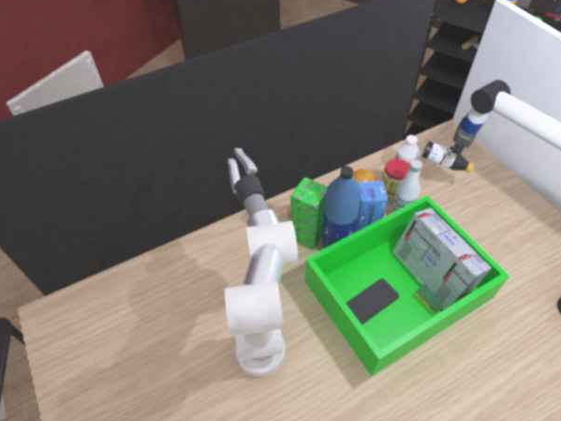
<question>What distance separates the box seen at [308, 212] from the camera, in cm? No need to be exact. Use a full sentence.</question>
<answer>The image puts the box seen at [308, 212] at a depth of 119 cm.</answer>
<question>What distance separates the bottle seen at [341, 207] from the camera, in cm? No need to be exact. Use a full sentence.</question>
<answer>The image puts the bottle seen at [341, 207] at a depth of 113 cm.</answer>
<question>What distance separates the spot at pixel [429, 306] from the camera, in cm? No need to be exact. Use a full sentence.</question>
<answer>The image puts the spot at pixel [429, 306] at a depth of 118 cm.</answer>
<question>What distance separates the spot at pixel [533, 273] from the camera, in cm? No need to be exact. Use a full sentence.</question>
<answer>The image puts the spot at pixel [533, 273] at a depth of 126 cm.</answer>
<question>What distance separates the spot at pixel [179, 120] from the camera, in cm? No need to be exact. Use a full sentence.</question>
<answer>The image puts the spot at pixel [179, 120] at a depth of 134 cm.</answer>
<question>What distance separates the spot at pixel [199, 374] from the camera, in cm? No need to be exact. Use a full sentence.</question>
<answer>The image puts the spot at pixel [199, 374] at a depth of 111 cm.</answer>
